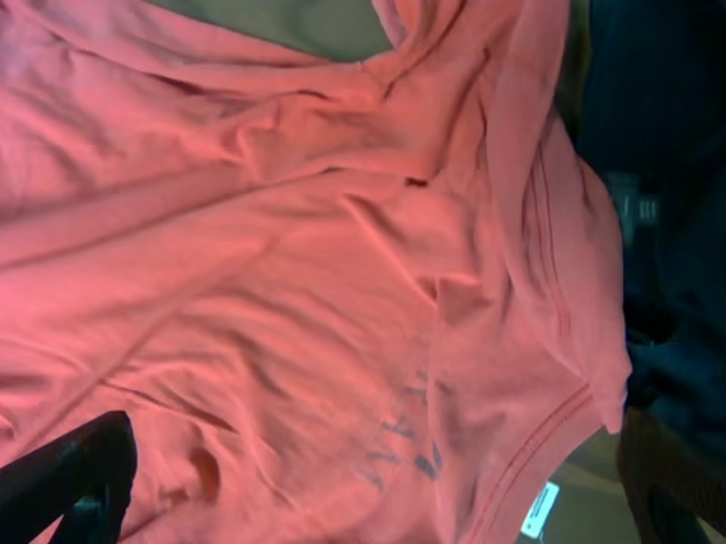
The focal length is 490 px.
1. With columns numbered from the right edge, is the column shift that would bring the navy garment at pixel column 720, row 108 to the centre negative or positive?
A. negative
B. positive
B. positive
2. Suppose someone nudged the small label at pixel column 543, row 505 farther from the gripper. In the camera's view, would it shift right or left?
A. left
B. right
B. right
